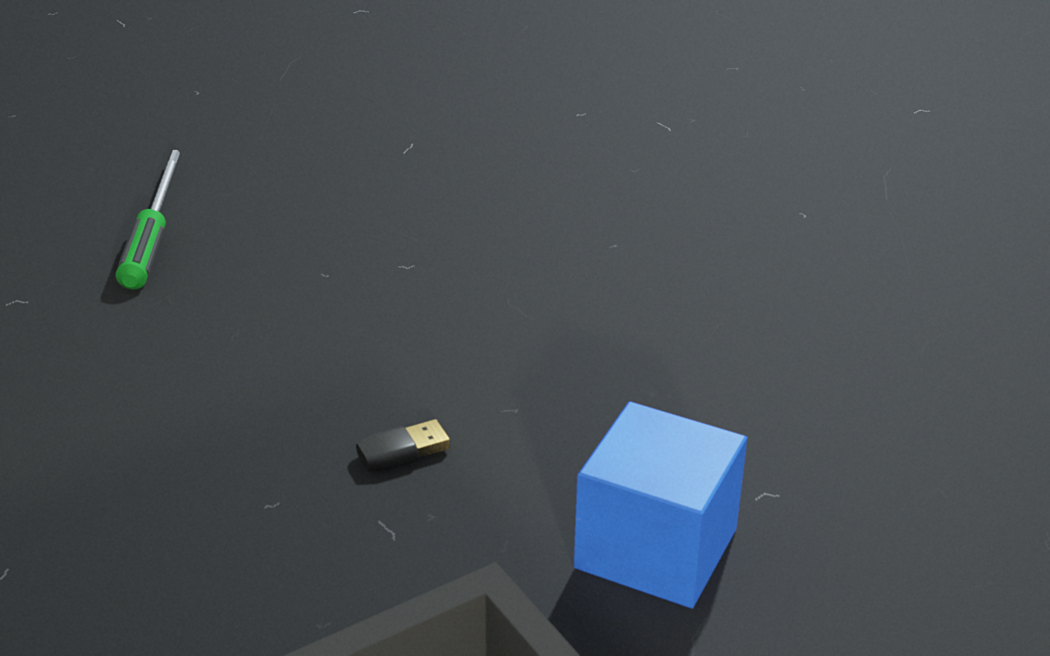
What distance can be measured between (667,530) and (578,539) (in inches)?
1.27

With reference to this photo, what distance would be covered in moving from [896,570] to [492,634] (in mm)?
166

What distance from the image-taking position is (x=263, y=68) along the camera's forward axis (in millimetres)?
769

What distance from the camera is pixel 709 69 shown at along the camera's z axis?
774 mm

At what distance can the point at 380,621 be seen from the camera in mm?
362

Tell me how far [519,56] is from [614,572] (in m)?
0.376

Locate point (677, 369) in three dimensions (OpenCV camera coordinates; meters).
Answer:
(0.056, 0.015, 0.569)

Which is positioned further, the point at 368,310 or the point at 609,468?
the point at 368,310

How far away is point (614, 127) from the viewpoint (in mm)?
722

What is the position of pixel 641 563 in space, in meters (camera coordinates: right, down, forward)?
(0.035, 0.071, 0.469)

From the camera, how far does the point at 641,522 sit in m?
0.459

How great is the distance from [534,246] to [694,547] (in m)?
0.212

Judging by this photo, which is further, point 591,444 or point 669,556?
point 591,444

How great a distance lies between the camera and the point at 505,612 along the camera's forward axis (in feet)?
1.198

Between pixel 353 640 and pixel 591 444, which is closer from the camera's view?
pixel 353 640

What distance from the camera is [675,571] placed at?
0.464 meters

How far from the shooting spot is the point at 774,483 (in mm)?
518
